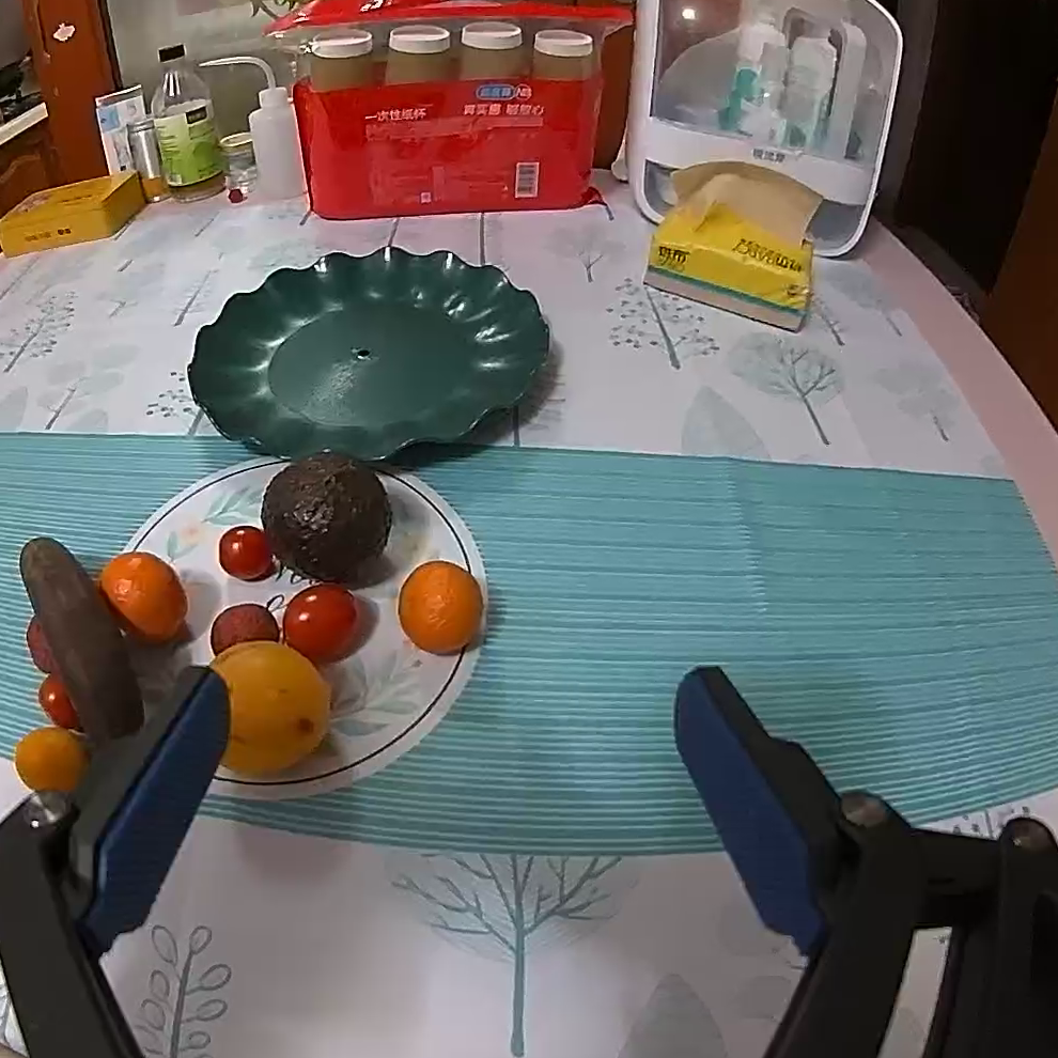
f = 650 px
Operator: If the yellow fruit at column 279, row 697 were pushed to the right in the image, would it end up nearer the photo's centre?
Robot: yes
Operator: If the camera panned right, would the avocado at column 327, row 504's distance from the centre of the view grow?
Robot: yes
